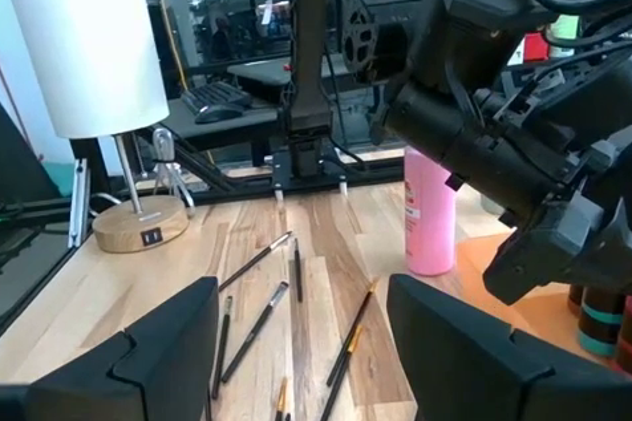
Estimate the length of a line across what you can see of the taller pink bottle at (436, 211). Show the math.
True size ≈ 4.8 cm
Edge pixels: (405, 211), (454, 211)
Size in the image = 454 - 405 = 49 px
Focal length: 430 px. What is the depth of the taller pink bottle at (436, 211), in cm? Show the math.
Distance = focal length * true size / size in the image = 430 * 4.8 / 49 = 42.1 cm
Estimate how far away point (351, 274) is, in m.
0.481
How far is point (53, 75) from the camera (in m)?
0.511
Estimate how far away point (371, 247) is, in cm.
52.9
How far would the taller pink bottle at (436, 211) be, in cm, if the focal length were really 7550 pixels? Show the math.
Distance = focal length * true size / size in the image = 7550 * 4.8 / 49 = 739.6 cm
